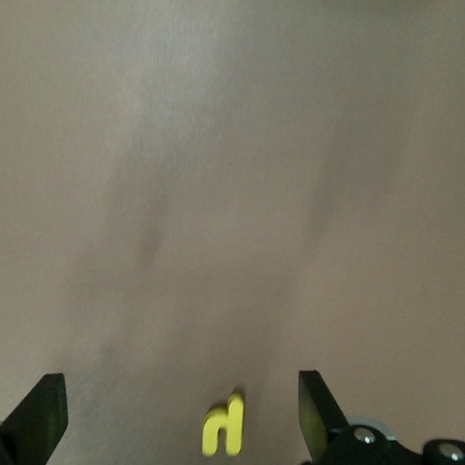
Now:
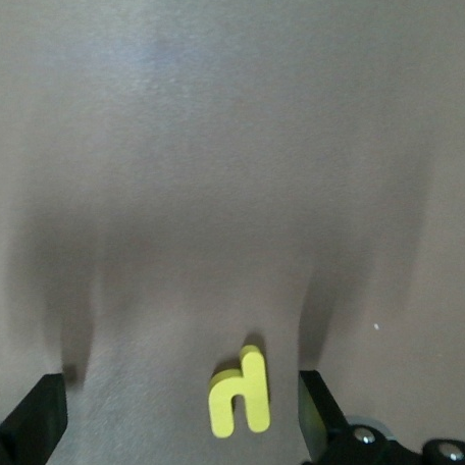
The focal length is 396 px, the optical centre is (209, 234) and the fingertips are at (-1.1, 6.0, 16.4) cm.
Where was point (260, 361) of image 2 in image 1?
[240, 406]
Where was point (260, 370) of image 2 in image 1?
[239, 413]
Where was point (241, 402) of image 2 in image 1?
[223, 433]
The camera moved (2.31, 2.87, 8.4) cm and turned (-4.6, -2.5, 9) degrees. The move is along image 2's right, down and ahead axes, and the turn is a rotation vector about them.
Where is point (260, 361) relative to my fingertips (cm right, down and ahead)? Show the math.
Match in image 1: (240, 406)
Lens distortion: small
Corrected for the turn = (240, 406) rotated by (4.6, 2.5, -9) degrees = (280, 362)
Parallax in x = 280 − 260 = 20 px
Pixels from centre = 280 − 209 = 71 px
Depth = (focal length × move right − pixels from centre × move ahead) / parallax = (396 × 2.31 − 71 × 8.4) / 20 = (914.76 − 596.4) / 20 = 318.36 / 20 = 15.9 cm
Right of the camera = (x − centre x) × depth / focal length = (260 − 209) × 15.9 / 396 = 2.0 cm
Down from the camera = (y − centre y) × depth / focal length = (361 − 234) × 15.9 / 396 = 5.1 cm
Offset = (right, down, depth) − fingertips = (2.0, 5.1, 15.9) − (-1.1, 6.0, 16.4) = (3.1, -0.9, -0.5) cm
Between the fingers? maybe
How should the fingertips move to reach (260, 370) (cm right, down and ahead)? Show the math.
Match in image 1: (239, 413)
Lens distortion: small
Corrected for the turn = (239, 413) rotated by (4.6, 2.5, -9) degrees = (280, 369)
Parallax in x = 280 − 260 = 20 px
Pixels from centre = 280 − 209 = 71 px
Depth = (focal length × move right − pixels from centre × move ahead) / parallax = (396 × 2.31 − 71 × 8.4) / 20 = (914.76 − 596.4) / 20 = 318.36 / 20 = 15.9 cm
Right of the camera = (x − centre x) × depth / focal length = (260 − 209) × 15.9 / 396 = 2.0 cm
Down from the camera = (y − centre y) × depth / focal length = (370 − 234) × 15.9 / 396 = 5.5 cm
Offset = (right, down, depth) − fingertips = (2.0, 5.5, 15.9) − (-1.1, 6.0, 16.4) = (3.1, -0.5, -0.5) cm
Between the fingers? maybe
